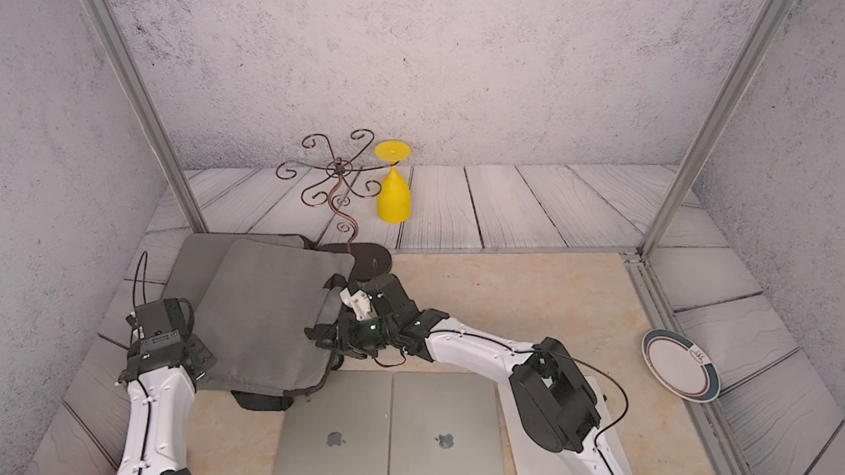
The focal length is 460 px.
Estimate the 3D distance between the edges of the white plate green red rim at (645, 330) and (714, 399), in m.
0.190
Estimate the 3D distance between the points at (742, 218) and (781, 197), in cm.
10.7
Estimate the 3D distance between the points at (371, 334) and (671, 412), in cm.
64.1
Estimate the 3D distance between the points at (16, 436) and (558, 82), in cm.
109.7
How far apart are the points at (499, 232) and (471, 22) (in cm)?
53.6
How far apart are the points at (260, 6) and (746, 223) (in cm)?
101.9
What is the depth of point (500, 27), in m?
0.860
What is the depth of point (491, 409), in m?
0.939
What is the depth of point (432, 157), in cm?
107.1
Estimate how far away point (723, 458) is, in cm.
89.8
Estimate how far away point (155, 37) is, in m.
0.861
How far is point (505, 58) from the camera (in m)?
0.898
